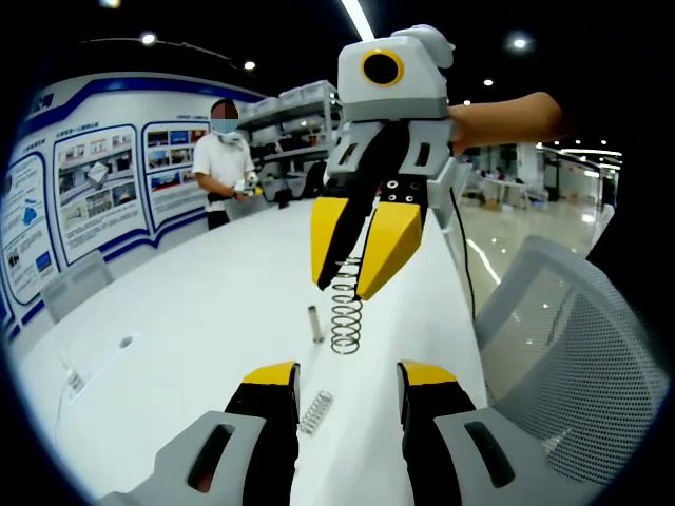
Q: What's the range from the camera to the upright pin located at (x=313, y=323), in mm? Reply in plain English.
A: The distance between the lens and the upright pin located at (x=313, y=323) is 283 millimeters.
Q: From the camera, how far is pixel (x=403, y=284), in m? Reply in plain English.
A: The depth of pixel (x=403, y=284) is 0.422 meters.
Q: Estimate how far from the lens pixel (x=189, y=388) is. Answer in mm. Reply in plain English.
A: The distance from the camera to pixel (x=189, y=388) is 205 millimeters.
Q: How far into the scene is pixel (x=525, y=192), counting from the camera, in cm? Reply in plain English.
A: In camera coordinates, pixel (x=525, y=192) has a depth of 367.2 centimeters.
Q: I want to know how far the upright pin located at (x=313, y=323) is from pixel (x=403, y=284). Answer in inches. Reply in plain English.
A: Going straight from the upright pin located at (x=313, y=323) to pixel (x=403, y=284) covers 8.3 inches.
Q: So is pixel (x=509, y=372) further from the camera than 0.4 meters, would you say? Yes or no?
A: No
